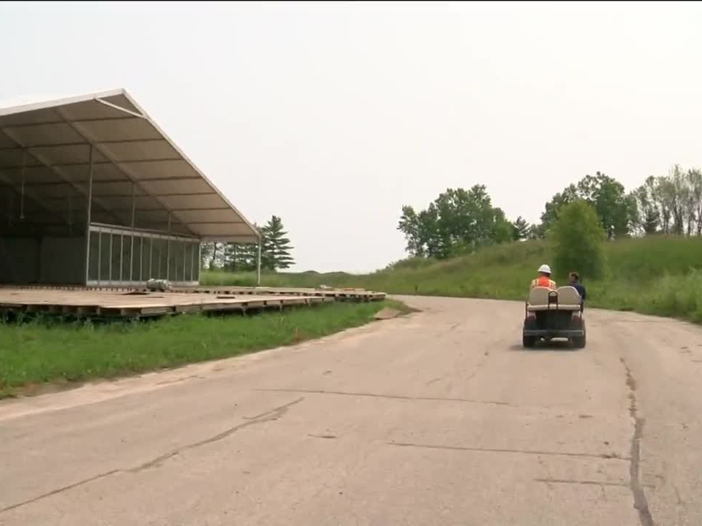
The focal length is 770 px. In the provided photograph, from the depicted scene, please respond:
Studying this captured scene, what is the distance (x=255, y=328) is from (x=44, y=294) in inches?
362

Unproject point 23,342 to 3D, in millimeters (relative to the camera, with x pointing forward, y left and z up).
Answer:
(15131, 6404, -1564)

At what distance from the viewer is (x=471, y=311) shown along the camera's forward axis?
3310 centimetres

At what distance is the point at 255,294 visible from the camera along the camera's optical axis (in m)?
31.1

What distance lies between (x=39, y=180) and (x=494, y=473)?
34.1 m

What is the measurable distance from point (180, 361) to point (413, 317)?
1619 centimetres

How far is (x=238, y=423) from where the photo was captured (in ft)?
29.0

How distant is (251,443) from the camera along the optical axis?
7756 mm

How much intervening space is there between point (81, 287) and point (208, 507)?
101ft

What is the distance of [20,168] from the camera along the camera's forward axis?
116 ft

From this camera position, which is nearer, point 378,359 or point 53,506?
point 53,506

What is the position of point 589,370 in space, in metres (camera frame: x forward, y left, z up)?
(13.39, -4.14, -1.86)

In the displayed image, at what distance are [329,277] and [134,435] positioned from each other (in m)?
69.7

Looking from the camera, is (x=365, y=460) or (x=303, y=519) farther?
(x=365, y=460)

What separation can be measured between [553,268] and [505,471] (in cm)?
5109

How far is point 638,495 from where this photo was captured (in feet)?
19.6

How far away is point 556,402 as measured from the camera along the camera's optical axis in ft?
33.1

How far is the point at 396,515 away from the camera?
18.0 ft

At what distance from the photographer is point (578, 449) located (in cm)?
749

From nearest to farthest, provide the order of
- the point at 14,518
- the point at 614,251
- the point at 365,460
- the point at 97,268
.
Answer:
the point at 14,518 → the point at 365,460 → the point at 97,268 → the point at 614,251

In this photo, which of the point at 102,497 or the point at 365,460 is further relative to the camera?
the point at 365,460

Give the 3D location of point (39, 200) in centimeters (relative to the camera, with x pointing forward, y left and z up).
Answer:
(3756, 1512, 303)

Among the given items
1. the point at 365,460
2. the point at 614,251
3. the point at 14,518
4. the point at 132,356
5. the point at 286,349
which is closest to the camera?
the point at 14,518
